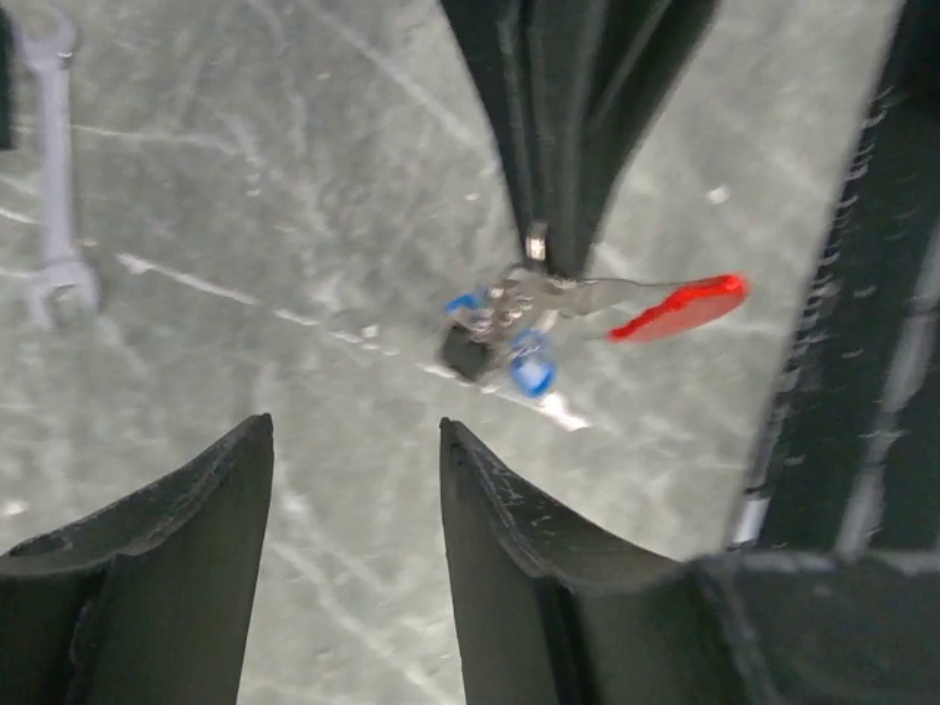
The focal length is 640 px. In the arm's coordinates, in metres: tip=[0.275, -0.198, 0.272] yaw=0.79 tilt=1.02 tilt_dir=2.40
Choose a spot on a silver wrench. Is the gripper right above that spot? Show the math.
Silver wrench: pixel (65, 272)
Where the gripper would land: (396, 436)
Offset right in the image ≈ -0.219 m
Offset up in the image ≈ 0.104 m
Image right, in the arm's axes = (cos(yaw), sin(yaw)) = (cos(0.79), sin(0.79)) = (0.704, 0.710)
Image up, in the arm's axes = (-sin(yaw), cos(yaw)) = (-0.710, 0.704)
Move = offset right · image right + offset up · image up = -0.219 · (0.704, 0.710) + 0.104 · (-0.710, 0.704) = (-0.228, -0.082) m
New position = tip + move = (0.275, -0.198) + (-0.228, -0.082) = (0.047, -0.280) m
Distance to move = √((-0.228)² + (-0.082)²) = 0.242 m
Lined up (within 0.02 m)? 0.242 ≥ 0.02, so no
